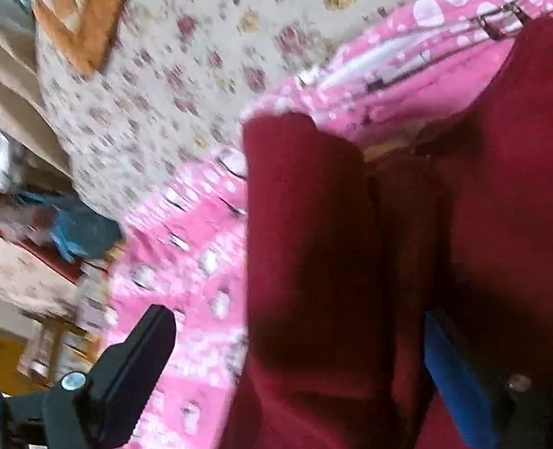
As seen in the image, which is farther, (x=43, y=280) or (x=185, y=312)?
(x=43, y=280)

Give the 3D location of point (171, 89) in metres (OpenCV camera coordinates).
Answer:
(-0.132, -0.167, 0.397)

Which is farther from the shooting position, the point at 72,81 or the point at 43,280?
the point at 43,280

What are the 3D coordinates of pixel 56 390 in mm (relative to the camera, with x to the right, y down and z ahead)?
(-55, 41, 66)

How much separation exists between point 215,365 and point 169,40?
35.7 cm

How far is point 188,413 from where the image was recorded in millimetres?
341

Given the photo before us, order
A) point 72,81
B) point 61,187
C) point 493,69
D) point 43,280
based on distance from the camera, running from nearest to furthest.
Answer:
point 493,69
point 72,81
point 61,187
point 43,280

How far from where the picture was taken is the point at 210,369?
1.110 feet

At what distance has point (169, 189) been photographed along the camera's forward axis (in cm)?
47.7

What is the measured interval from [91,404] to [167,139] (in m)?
0.468

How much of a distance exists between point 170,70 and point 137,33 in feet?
0.232

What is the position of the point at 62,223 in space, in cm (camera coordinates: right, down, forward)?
(-69.5, 0.2, 97.3)

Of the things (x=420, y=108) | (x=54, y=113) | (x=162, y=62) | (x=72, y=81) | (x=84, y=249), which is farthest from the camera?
(x=84, y=249)

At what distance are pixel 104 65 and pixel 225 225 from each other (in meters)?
0.303

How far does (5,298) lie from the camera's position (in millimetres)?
1394

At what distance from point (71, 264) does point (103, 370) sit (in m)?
1.145

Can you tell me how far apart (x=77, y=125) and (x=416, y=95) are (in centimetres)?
63.4

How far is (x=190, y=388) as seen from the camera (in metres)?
0.365

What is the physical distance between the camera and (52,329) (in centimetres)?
137.2

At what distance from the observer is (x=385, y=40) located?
7.46 inches

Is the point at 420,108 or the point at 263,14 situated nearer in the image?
the point at 420,108

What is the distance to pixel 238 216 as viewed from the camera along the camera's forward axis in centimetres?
44.9

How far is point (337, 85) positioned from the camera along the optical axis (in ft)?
0.765
